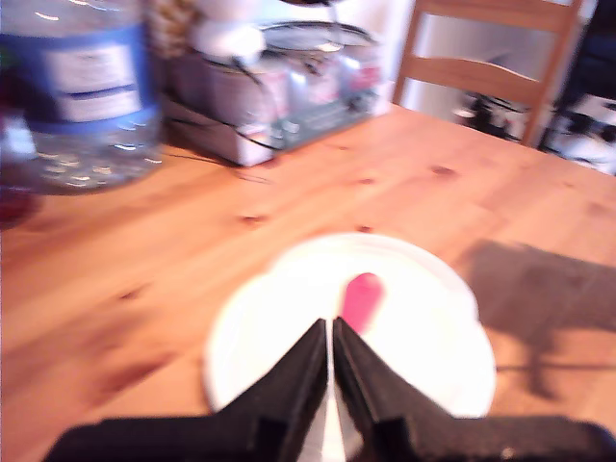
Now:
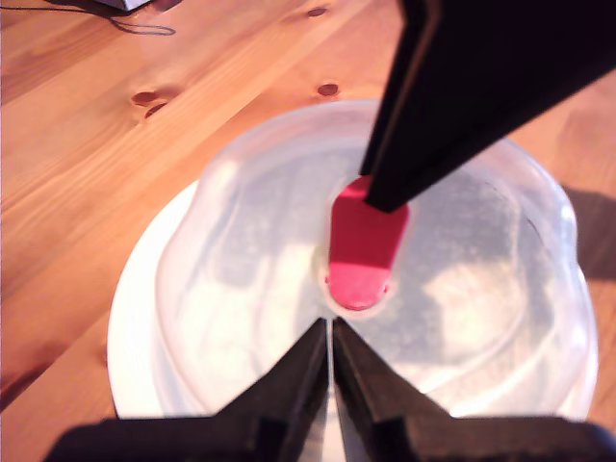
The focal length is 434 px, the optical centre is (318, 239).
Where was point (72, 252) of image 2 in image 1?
[190, 302]
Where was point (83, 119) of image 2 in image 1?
[207, 227]
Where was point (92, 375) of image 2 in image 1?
[193, 372]
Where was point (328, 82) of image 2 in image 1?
[367, 225]
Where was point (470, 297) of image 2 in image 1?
[432, 362]
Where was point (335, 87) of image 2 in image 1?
[370, 228]
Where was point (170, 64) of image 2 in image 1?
[266, 201]
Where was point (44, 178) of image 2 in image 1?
[179, 258]
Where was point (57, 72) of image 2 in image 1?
[195, 197]
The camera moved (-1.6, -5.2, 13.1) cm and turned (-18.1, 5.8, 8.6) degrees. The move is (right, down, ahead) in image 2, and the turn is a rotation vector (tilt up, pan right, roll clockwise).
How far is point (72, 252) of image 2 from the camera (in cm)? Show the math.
Same point in image 1: (190, 302)
Lens distortion: small
Without the rotation = (190, 302) rotated by (18.1, -5.8, -8.6) degrees = (142, 187)
Parallax in x = 142 - 72 = 70 px
Pixels from centre = 142 - 318 = -176 px
Depth = (focal length * move right - pixels from centre * move ahead) / parallax = (434 * (-1.6) - (-176) * 13.1) / 70 = (-694.4 - (-2305.6)) / 70 = 1611.2 / 70 = 23.0 cm
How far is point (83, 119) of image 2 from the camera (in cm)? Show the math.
Same point in image 1: (207, 227)
Lens distortion: small
Without the rotation = (207, 227) rotated by (18.1, -5.8, -8.6) degrees = (139, 104)
Parallax in x = 139 - 83 = 56 px
Pixels from centre = 139 - 318 = -179 px
Depth = (focal length * move right - pixels from centre * move ahead) / parallax = (434 * (-1.6) - (-179) * 13.1) / 56 = (-694.4 - (-2344.9)) / 56 = 1650.5 / 56 = 29.5 cm
